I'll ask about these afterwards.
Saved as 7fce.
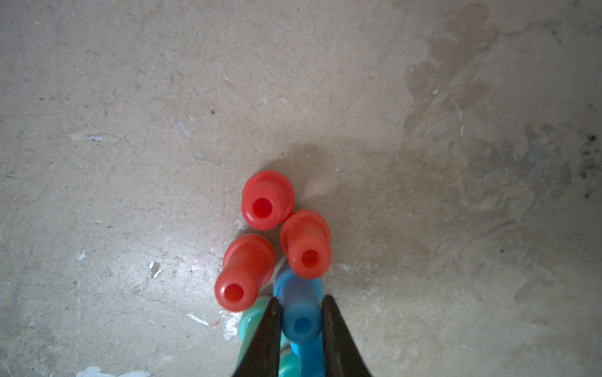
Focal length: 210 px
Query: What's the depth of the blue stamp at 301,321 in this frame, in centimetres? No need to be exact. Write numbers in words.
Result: Nine centimetres.
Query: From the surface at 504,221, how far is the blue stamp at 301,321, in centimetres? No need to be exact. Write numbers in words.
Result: Thirteen centimetres.
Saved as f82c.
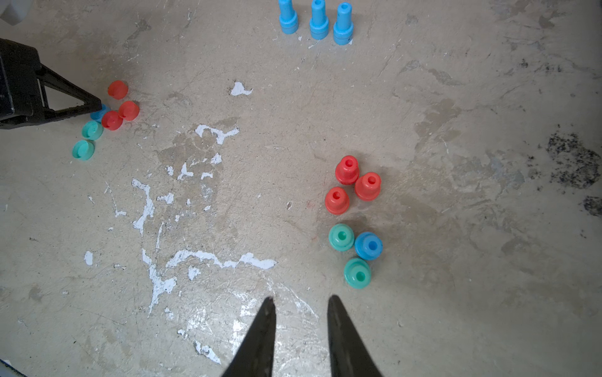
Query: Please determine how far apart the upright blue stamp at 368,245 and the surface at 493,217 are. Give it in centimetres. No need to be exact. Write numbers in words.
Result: Fourteen centimetres.
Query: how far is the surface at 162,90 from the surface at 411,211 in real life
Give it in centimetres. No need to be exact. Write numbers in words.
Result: Thirty-seven centimetres.
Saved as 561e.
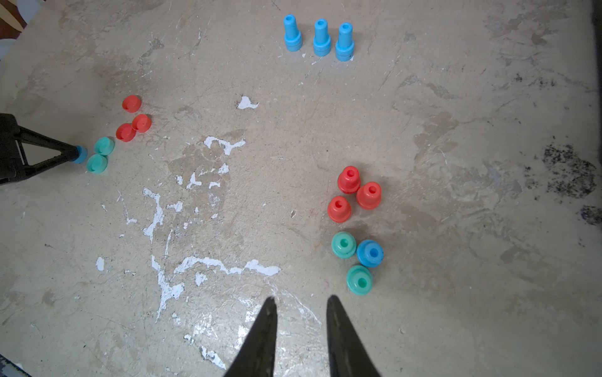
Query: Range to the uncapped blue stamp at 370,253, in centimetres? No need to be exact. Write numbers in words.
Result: Twenty centimetres.
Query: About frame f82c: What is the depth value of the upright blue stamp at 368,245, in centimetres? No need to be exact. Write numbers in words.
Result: Nineteen centimetres.
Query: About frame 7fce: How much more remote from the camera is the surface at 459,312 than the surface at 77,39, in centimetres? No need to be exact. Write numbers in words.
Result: Three centimetres.
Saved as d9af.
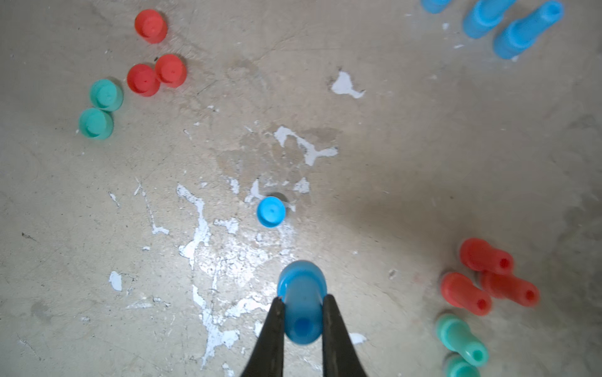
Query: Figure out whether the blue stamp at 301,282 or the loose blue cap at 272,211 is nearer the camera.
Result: The blue stamp.
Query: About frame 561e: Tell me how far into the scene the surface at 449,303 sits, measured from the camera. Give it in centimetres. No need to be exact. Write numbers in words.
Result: Twenty-one centimetres.
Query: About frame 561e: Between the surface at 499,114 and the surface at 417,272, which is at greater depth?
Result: The surface at 499,114.
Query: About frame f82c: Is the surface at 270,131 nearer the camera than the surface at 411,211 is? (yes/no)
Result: No.
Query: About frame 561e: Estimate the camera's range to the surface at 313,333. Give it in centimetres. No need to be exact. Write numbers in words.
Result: Twenty-two centimetres.
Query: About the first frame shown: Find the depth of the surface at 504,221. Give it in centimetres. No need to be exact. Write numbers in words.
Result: Thirteen centimetres.
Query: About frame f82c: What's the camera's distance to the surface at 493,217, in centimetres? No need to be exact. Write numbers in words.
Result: Twenty-one centimetres.
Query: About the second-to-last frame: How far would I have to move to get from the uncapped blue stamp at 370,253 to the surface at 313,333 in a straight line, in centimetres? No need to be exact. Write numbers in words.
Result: Ten centimetres.
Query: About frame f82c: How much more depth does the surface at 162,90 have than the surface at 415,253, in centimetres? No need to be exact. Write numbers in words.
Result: Ten centimetres.
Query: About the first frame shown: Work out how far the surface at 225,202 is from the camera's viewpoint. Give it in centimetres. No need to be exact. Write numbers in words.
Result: Twelve centimetres.
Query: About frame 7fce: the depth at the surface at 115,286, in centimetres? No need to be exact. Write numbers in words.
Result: Twelve centimetres.
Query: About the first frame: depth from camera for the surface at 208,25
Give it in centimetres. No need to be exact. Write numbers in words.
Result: Eleven centimetres.
